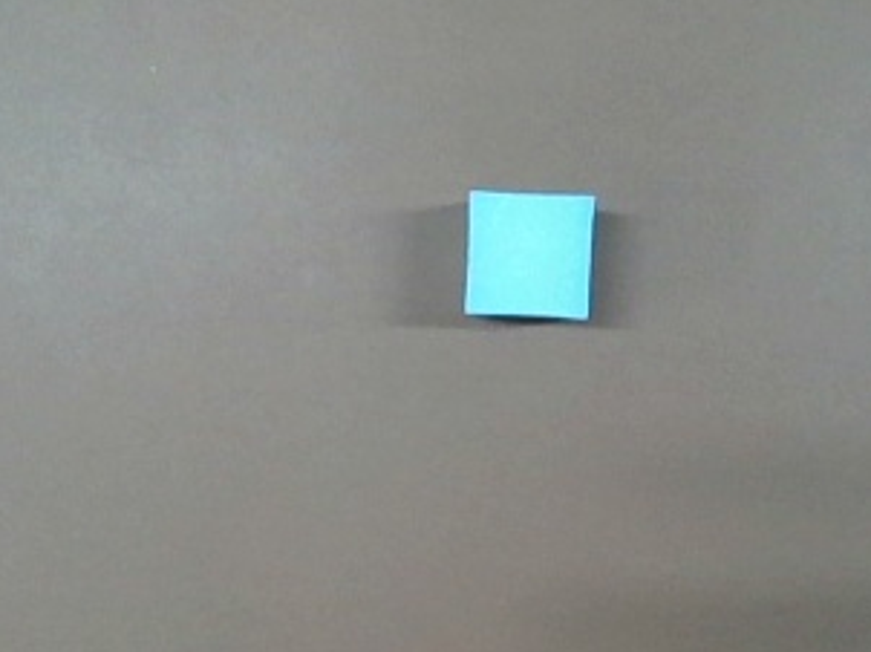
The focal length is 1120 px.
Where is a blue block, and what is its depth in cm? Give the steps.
Pixel: (529, 238)
Edge pixels: (528, 315), (532, 193)
Size in the image = √((532 − 528)² + (315 − 193)²) = 122 px
True size ≈ 5.9 cm
Distance from the camera = focal length × true size ÷ size in the image = 1120 × 5.9 ÷ 122 = 54.2 cm
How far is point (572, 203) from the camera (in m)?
0.546
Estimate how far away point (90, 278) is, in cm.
61.6
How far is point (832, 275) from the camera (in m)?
0.601
